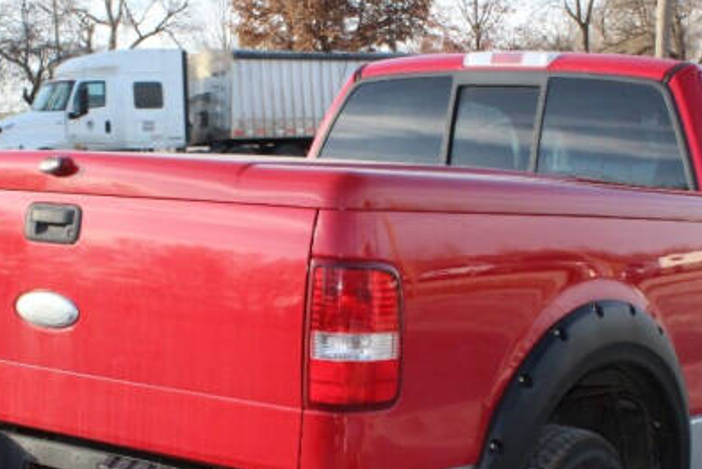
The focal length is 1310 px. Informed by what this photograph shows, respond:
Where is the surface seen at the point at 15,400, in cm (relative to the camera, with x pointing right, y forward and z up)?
(-97, 373, -48)

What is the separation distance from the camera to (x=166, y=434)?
3403 mm

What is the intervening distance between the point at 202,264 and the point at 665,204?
1680mm

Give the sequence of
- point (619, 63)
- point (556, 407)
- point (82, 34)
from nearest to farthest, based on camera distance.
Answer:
point (556, 407)
point (619, 63)
point (82, 34)

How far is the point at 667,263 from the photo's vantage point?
4231mm

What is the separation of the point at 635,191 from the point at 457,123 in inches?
48.1

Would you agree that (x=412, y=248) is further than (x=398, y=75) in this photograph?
No

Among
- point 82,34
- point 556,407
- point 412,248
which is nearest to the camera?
point 412,248

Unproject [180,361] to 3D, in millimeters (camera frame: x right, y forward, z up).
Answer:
(-441, 3379, -328)

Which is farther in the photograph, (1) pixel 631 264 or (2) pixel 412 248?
(1) pixel 631 264

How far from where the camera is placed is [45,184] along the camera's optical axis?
366 centimetres

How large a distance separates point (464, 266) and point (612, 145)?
176 cm

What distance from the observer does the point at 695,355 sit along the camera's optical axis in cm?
442

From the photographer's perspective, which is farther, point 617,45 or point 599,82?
point 617,45

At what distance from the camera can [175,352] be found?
133 inches

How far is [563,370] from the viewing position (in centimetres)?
364

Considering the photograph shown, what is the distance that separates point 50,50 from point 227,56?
1766 inches

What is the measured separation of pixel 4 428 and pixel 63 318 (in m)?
0.47

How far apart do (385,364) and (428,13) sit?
1765 inches

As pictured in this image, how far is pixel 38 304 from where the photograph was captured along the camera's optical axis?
367cm

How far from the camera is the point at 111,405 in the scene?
11.5 feet

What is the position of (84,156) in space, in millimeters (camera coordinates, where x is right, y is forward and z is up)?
(-739, 3638, 217)

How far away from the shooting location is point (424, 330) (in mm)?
3241
